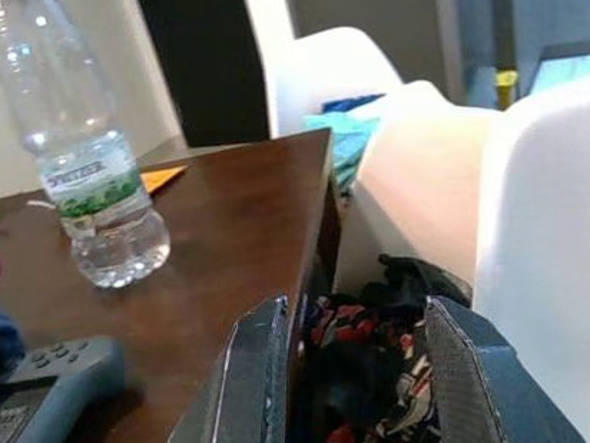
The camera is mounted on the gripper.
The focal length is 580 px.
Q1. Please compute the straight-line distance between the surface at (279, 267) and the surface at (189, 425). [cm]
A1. 39.1 cm

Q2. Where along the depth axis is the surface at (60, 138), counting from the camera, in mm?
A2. 449 mm

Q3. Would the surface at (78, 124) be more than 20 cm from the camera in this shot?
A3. Yep

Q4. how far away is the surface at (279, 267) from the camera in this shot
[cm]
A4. 46.5 cm

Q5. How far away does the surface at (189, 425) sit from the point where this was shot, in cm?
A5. 7.4 cm

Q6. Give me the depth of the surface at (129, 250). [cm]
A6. 49.8 cm

